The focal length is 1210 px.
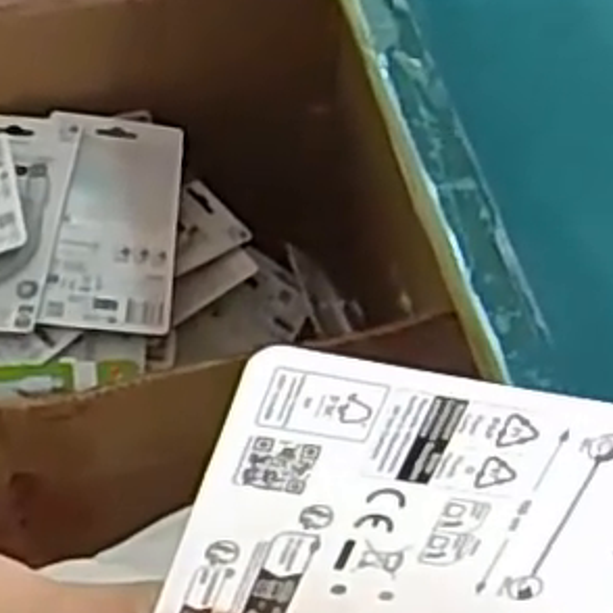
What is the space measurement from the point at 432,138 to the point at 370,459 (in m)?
0.253

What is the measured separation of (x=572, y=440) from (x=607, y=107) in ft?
0.960

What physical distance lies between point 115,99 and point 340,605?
73.3 cm

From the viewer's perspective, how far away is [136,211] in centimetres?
86.7

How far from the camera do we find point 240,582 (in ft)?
0.712

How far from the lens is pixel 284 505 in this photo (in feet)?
0.678

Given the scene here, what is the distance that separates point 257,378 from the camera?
19.0 cm

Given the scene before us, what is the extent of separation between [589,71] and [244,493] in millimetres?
322

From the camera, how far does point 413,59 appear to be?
45.7cm

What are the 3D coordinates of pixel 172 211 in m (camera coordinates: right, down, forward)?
(-0.098, -0.069, 0.876)

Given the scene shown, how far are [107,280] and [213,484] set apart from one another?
2.137 ft

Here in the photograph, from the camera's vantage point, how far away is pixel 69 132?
0.890 metres

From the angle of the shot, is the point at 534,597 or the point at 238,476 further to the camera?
the point at 534,597

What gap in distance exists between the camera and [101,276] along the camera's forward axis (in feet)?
2.753

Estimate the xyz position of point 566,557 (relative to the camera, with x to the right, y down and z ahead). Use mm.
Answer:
(47, 45, 224)

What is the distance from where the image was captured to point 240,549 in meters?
0.212

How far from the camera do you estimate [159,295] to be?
2.789ft

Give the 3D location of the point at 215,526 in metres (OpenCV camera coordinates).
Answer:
(-0.015, 0.037, 0.208)
